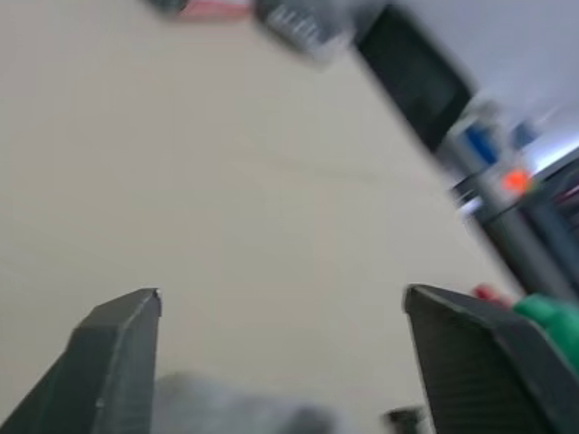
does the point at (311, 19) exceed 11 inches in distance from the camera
Yes.
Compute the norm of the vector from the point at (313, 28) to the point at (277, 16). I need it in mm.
Roughly 69 millimetres.
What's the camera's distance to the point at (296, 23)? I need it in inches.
Roughly 22.5 inches.
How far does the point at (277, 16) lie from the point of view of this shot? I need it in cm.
Roughly 54.2 centimetres.
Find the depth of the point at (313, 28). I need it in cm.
Roughly 60.1 centimetres.
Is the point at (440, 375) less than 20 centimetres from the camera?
Yes.
